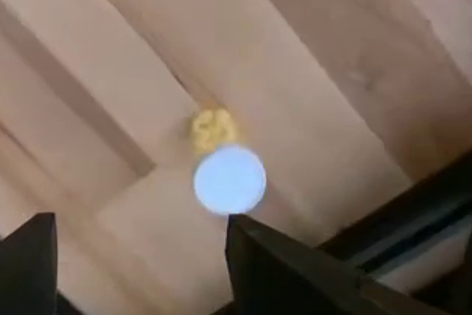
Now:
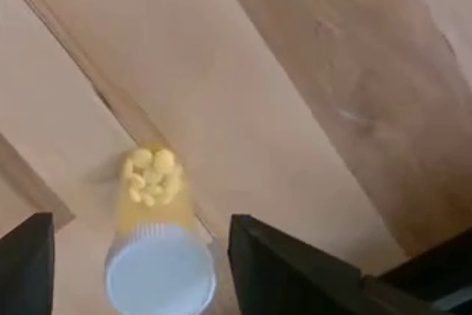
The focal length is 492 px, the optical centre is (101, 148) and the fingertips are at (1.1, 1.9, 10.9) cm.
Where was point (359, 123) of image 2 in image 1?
[364, 81]
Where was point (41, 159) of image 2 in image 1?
[131, 125]
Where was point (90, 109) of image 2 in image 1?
[166, 85]
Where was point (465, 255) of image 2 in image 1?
[453, 176]
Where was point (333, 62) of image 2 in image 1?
[341, 39]
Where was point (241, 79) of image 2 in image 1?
[274, 55]
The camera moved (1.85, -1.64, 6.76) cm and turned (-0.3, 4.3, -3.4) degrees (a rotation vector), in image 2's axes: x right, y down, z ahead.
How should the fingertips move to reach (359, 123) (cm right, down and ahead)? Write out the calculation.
In image 1: (364, 81)
Lens distortion: small
With the camera's turn undone = (364, 81) rotated by (0.3, -4.3, 3.4) degrees = (322, 95)
Disparity in x = 322 − 359 = -37 px
Pixels from centre = 322 − 101 = 221 px
Depth = (focal length × move right − pixels from centre × move ahead) / disparity = (492 × 1.85 − 221 × 6.76) / (-37) = (910.2 − 1493.96) / (-37) = -583.76 / (-37) = 15.8 cm
Right of the camera = (x − centre x) × depth / focal length = (359 − 101) × 15.8 / 492 = 8.3 cm
Down from the camera = (y − centre y) × depth / focal length = (123 − 148) × 15.8 / 492 = -0.8 cm
Offset = (right, down, depth) − fingertips = (8.3, -0.8, 15.8) − (1.1, 1.9, 10.9) = (7.2, -2.7, 4.9) cm
If I closed now, would that point be between the fingertips? no
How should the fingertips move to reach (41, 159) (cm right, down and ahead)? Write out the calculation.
In image 1: (131, 125)
Lens distortion: small
With the camera's turn undone = (131, 125) rotated by (0.3, -4.3, 3.4) degrees = (95, 123)
Disparity in x = 95 − 41 = 54 px
Pixels from centre = 95 − 101 = -6 px
Depth = (focal length × move right − pixels from centre × move ahead) / disparity = (492 × 1.85 − (-6) × 6.76) / 54 = (910.2 − (-40.56)) / 54 = 950.76 / 54 = 17.6 cm
Right of the camera = (x − centre x) × depth / focal length = (41 − 101) × 17.6 / 492 = -2.1 cm
Down from the camera = (y − centre y) × depth / focal length = (159 − 148) × 17.6 / 492 = 0.4 cm
Offset = (right, down, depth) − fingertips = (-2.1, 0.4, 17.6) − (1.1, 1.9, 10.9) = (-3.2, -1.5, 6.7) cm
If I closed now, would that point be between the fingertips? no
